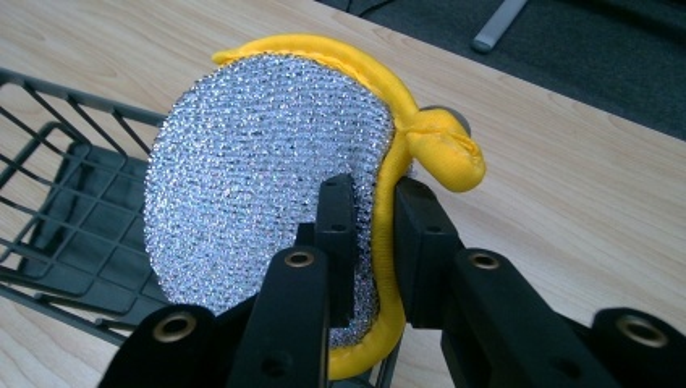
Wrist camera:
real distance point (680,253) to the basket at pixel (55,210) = 0.40m
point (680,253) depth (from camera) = 0.23m
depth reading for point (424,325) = 0.08m
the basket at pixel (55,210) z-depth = 0.22m
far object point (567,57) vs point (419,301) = point (567,57)
